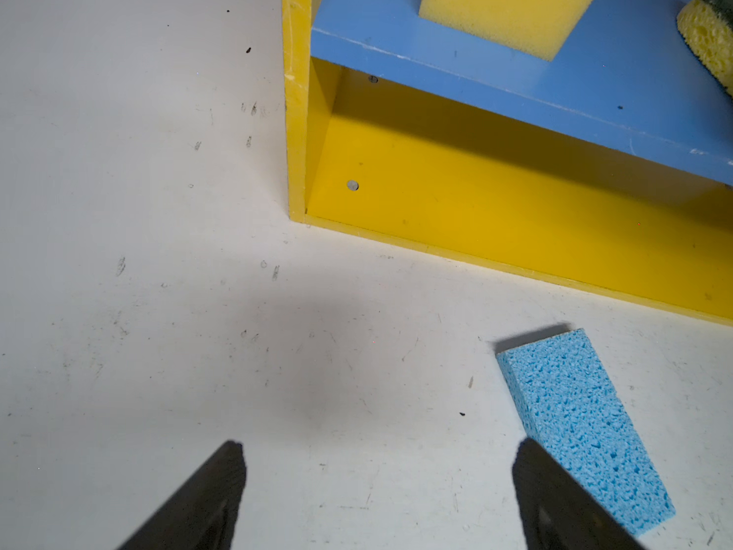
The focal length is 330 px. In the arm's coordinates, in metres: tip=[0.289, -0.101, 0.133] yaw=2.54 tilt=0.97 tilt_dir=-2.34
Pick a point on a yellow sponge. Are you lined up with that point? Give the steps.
Yellow sponge: at (522, 12)
Going straight down, the gripper lands at: (330, 453)
Offset right in the image ≈ 0.060 m
Offset up in the image ≈ 0.165 m
Image right, in the arm's axes = (cos(yaw), sin(yaw)) = (cos(2.54), sin(2.54)) = (-0.824, 0.566)
Image up, in the arm's axes = (-sin(yaw), cos(yaw)) = (-0.566, -0.824)
Move = offset right × image right + offset up × image up = 0.060 × (-0.824, 0.566) + 0.165 × (-0.566, -0.824) = (-0.143, -0.102) m
New position = tip + move = (0.289, -0.101) + (-0.143, -0.102) = (0.146, -0.203) m
Length of the move = √((-0.143)² + (-0.102)²) = 0.176 m
Lined up (within 0.02 m)? 0.176 ≥ 0.02, so no
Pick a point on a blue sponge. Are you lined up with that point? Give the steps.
Blue sponge: at (572, 411)
Going straight down, the gripper lands at: (330, 453)
Offset right in the image ≈ 0.163 m
Offset up in the image ≈ 0.022 m
Image right, in the arm's axes = (cos(yaw), sin(yaw)) = (cos(2.54), sin(2.54)) = (-0.824, 0.566)
Image up, in the arm's axes = (-sin(yaw), cos(yaw)) = (-0.566, -0.824)
Move = offset right × image right + offset up × image up = 0.163 × (-0.824, 0.566) + 0.022 × (-0.566, -0.824) = (-0.147, 0.074) m
New position = tip + move = (0.289, -0.101) + (-0.147, 0.074) = (0.142, -0.027) m
Length of the move = √((-0.147)² + 0.074²) = 0.165 m
Lined up (within 0.02 m)? 0.165 ≥ 0.02, so no
